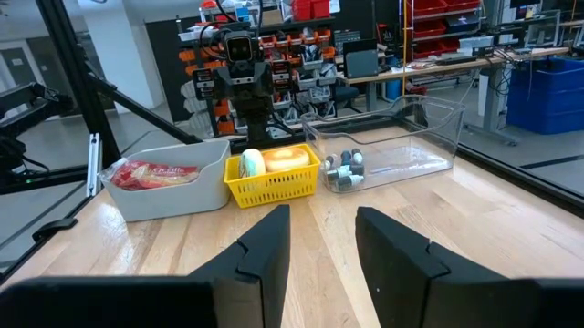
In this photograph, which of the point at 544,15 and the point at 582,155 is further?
the point at 544,15

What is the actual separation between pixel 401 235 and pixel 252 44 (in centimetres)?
54.7

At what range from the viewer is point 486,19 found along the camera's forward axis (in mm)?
4523

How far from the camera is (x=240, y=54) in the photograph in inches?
21.30

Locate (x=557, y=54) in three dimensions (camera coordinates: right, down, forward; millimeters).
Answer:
(2161, -919, 2390)

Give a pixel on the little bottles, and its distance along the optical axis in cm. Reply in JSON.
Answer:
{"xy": [344, 170], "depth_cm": 47.6}

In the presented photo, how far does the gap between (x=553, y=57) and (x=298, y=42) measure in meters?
2.239

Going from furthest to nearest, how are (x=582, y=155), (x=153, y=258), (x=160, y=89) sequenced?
(x=160, y=89) > (x=582, y=155) > (x=153, y=258)

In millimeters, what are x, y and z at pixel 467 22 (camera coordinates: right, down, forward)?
(2663, -2202, 4454)

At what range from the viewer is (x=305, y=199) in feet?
1.575

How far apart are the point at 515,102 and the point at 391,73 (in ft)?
5.036

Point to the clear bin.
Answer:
(429, 128)

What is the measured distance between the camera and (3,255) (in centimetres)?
202.1

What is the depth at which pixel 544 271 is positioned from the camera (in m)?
0.286

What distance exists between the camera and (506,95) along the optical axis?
9.371ft

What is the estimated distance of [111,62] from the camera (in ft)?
14.526

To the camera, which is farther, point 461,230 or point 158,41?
point 158,41

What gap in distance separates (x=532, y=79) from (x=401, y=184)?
9.871ft

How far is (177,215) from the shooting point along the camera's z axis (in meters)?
0.487
